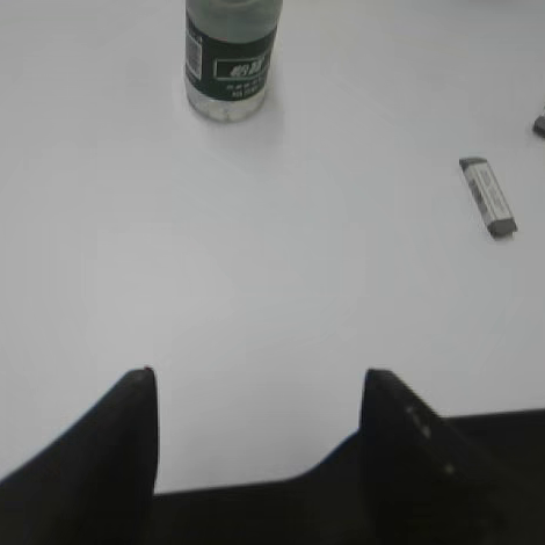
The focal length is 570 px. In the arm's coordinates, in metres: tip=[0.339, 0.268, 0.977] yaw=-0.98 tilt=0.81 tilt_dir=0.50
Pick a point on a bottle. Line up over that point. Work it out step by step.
Bottle: pixel (231, 34)
Where the gripper would land: (211, 487)
Gap right in the image ≈ -0.002 m
Gap up in the image ≈ 0.243 m
Image right, in the arm's axes = (cos(yaw), sin(yaw)) = (cos(-0.98), sin(-0.98)) = (0.557, -0.830)
Image up, in the arm's axes = (-sin(yaw), cos(yaw)) = (0.830, 0.557)
Move = gap right × image right + gap up × image up = -0.002 × (0.557, -0.830) + 0.243 × (0.830, 0.557) = (0.201, 0.137) m
Goal = tip + move = (0.339, 0.268) + (0.201, 0.137) = (0.540, 0.405) m
Length of the move = √(0.201² + 0.137²) = 0.243 m
Lined up before moving (within 0.02 m)? 0.243 ≥ 0.02, so no
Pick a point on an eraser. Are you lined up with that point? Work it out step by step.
Eraser: pixel (479, 174)
Where the gripper would land: (211, 487)
Gap right in the image ≈ 0.180 m
Gap up in the image ≈ 0.207 m
Image right, in the arm's axes = (cos(yaw), sin(yaw)) = (cos(-0.98), sin(-0.98)) = (0.557, -0.830)
Image up, in the arm's axes = (-sin(yaw), cos(yaw)) = (0.830, 0.557)
Move = gap right × image right + gap up × image up = 0.180 × (0.557, -0.830) + 0.207 × (0.830, 0.557) = (0.272, -0.034) m
Goal = tip + move = (0.339, 0.268) + (0.272, -0.034) = (0.611, 0.234) m
Length of the move = √(0.272² + (-0.034)²) = 0.274 m
Lined up (within 0.02 m)? 0.274 ≥ 0.02, so no
